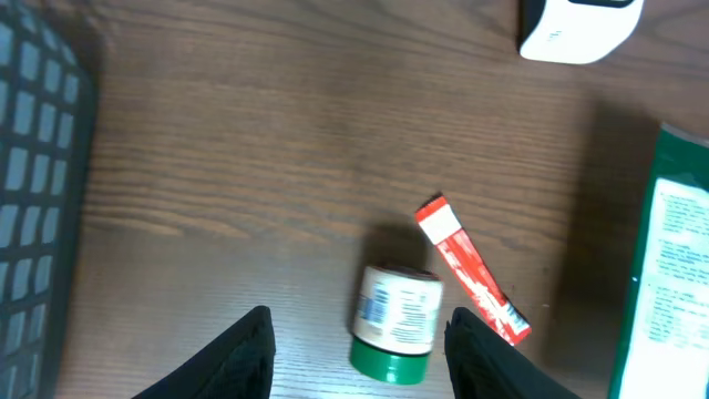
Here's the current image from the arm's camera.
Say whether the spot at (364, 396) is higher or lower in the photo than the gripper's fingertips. Lower
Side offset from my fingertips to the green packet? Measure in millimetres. Right: 221 millimeters
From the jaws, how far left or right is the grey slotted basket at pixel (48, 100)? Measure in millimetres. Left: 216 millimeters
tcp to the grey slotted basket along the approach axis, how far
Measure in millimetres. 183 millimeters
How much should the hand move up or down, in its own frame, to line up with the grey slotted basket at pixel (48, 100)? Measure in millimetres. Up: 25 millimeters
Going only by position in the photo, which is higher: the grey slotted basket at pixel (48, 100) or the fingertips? The grey slotted basket at pixel (48, 100)
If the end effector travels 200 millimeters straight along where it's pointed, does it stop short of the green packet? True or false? False
